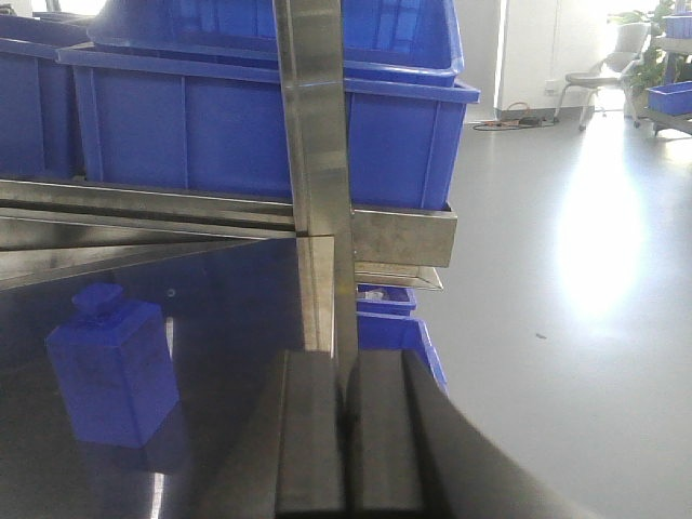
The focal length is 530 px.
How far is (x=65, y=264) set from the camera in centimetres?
56.1

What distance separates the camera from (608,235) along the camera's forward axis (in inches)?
98.55

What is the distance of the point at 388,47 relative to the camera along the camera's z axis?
912 millimetres

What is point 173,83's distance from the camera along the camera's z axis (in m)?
0.604

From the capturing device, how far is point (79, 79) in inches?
23.63

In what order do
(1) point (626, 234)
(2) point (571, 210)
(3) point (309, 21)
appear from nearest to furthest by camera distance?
(3) point (309, 21) → (1) point (626, 234) → (2) point (571, 210)

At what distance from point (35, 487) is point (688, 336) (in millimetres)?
1939

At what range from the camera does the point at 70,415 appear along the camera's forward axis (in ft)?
1.011

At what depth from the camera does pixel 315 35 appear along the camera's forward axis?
0.516 metres

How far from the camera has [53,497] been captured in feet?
0.900

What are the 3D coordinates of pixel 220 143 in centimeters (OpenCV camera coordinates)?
(-15.0, -11.6, 63.2)

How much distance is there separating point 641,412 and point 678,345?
387mm

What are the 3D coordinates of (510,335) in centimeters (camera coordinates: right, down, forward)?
(55.7, 32.1, 181.2)

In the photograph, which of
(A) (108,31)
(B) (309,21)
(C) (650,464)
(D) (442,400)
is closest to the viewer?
(D) (442,400)

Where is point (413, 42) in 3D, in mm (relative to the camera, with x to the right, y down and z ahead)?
(113, -336, 902)

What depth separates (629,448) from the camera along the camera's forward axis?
4.353ft

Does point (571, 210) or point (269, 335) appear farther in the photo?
point (571, 210)

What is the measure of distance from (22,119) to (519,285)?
6.088ft

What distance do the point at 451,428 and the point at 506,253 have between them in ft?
7.958

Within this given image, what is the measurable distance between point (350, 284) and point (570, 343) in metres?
1.396

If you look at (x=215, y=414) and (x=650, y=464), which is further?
(x=650, y=464)

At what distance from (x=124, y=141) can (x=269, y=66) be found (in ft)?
0.635

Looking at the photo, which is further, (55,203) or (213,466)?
(55,203)
